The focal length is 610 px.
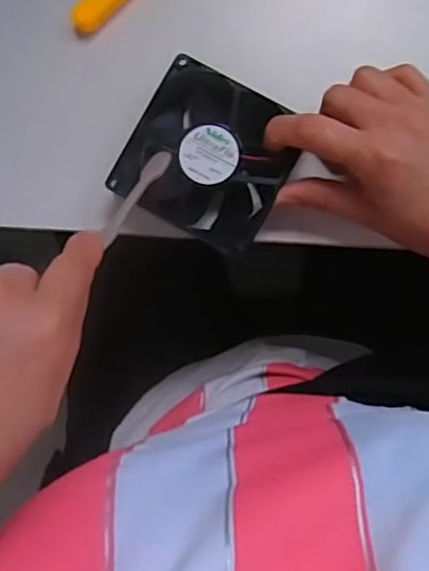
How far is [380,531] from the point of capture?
9.23 inches

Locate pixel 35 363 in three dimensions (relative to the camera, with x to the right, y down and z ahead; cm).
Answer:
(-6.5, 2.8, 22.9)

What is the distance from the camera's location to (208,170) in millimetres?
351

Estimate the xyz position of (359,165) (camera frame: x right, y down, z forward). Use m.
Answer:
(0.076, -0.064, 0.314)

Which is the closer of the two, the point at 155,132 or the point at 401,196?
the point at 401,196

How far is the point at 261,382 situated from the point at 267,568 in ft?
0.753

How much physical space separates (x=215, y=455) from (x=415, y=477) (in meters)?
0.089

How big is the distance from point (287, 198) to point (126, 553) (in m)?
0.198

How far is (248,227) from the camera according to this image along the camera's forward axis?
35.9 centimetres

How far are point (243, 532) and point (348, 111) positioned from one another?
218 mm

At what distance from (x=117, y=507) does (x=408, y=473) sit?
0.385ft

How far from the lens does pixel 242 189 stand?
0.358 m

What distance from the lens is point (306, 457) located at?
26.8 centimetres

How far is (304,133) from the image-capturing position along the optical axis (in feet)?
1.049

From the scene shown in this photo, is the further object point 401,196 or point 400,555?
point 401,196

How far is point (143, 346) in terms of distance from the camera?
62.2 cm

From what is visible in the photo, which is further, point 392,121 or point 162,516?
point 392,121

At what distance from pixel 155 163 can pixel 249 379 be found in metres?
0.186

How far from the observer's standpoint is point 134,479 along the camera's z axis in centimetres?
27.1

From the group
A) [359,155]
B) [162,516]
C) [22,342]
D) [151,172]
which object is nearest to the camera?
[22,342]

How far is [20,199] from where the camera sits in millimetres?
398

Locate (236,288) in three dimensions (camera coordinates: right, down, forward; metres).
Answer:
(0.025, 0.002, 0.709)

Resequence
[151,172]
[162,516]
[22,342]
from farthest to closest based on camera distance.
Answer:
[151,172], [162,516], [22,342]
